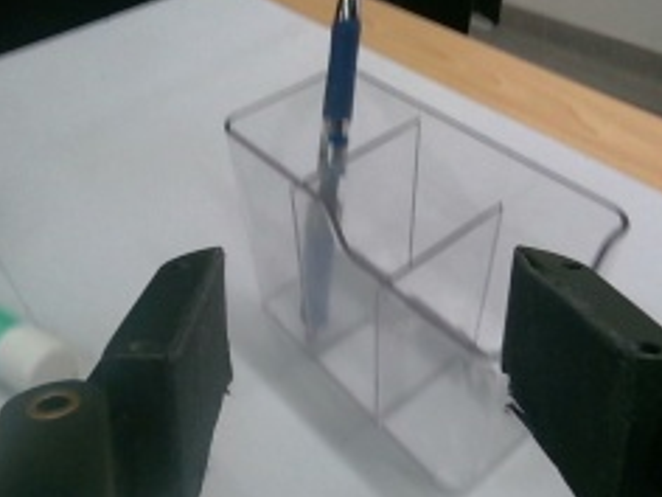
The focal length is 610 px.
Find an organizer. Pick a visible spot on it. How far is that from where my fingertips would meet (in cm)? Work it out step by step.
Where the fingertips would meet: at (361, 296), depth ≈ 11.2 cm
Organizer: at (447, 197), depth ≈ 23.0 cm
Ahead = object depth - fingertip depth = 23.0 - 11.2 = 11.8 cm
Right of the fingertips ≈ 4.2 cm
Down from the fingertips ≈ -3.0 cm
Straight-line distance = √(ahead² + right² + down²) = √(11.8² + 4.2² + (-3.0)²) = 12.9 cm
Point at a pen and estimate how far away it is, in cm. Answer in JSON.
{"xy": [346, 29], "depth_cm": 22.8}
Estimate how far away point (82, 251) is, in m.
0.33
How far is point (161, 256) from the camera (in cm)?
32.1
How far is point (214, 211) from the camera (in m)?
0.34
